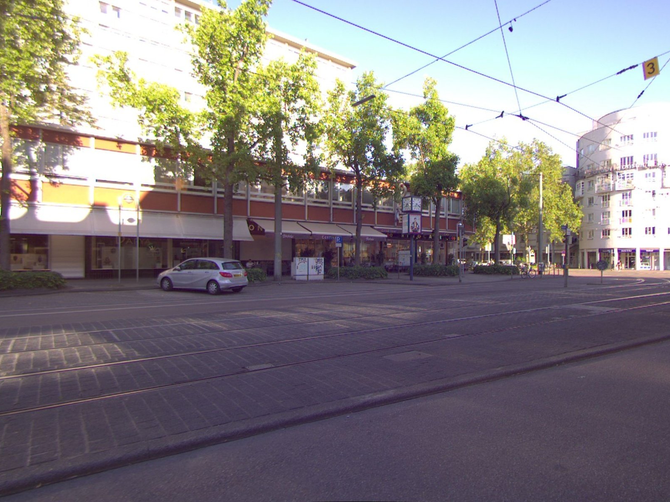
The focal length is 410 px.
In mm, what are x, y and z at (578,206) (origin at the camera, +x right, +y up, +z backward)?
(44158, 7879, -72140)

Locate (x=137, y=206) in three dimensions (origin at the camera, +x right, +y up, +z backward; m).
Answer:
(-11.53, 2.53, -25.11)

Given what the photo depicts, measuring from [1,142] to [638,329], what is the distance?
76.1 ft

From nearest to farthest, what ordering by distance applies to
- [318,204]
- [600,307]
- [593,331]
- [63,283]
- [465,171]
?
[593,331] → [600,307] → [63,283] → [318,204] → [465,171]

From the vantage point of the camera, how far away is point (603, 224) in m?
66.1

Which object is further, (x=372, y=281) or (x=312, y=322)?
(x=372, y=281)

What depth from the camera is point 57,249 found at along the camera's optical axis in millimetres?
24728

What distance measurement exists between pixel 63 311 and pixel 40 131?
15220mm

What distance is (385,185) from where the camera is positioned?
97.0 ft

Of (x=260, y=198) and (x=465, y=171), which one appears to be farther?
(x=465, y=171)

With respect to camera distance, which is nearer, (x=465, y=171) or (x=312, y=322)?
(x=312, y=322)

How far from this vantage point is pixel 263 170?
23900mm

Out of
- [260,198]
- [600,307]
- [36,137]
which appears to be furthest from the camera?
[260,198]

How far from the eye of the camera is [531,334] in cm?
696

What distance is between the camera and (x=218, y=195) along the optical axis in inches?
1089

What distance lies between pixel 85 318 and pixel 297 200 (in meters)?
22.4

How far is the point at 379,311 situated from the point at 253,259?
68.3 feet

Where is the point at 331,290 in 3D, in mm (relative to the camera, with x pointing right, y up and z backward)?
(-126, -1722, -18544)

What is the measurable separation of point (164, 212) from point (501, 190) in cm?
2980

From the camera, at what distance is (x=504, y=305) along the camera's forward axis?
11.3 m

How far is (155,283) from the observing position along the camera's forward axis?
20848mm

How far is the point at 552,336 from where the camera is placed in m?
6.85

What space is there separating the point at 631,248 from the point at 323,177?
59.9 metres
